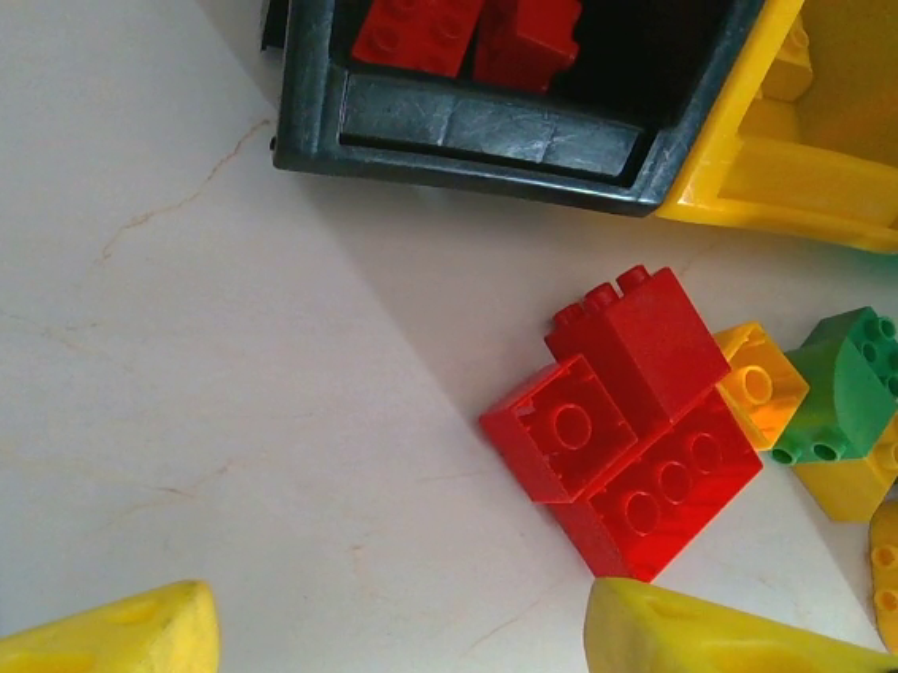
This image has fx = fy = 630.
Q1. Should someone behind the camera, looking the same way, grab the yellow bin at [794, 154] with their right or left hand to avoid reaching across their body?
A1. right

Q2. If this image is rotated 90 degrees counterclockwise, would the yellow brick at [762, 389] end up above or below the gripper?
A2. above

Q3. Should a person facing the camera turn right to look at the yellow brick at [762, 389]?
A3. no

